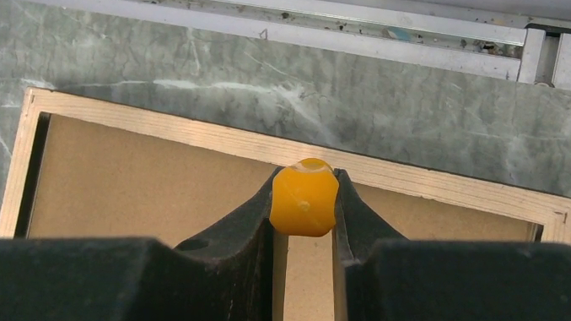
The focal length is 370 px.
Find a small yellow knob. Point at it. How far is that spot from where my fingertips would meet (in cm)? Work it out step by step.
Where the fingertips would meet: at (312, 177), depth ≈ 14.9 cm
Small yellow knob: at (303, 198), depth ≈ 9.4 cm
Ahead = object depth − fingertip depth = 9.4 − 14.9 = -5.5 cm
Right of the fingertips ≈ 0.0 cm
Down from the fingertips ≈ -0.1 cm
Total distance = √(ahead² + right² + down²) = √((-5.5)² + 0.0² + (-0.1)²) = 5.5 cm
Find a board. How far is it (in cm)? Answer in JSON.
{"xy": [131, 175], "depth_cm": 23.4}
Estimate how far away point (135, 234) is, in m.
0.231
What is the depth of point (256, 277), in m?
0.067
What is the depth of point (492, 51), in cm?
22.5
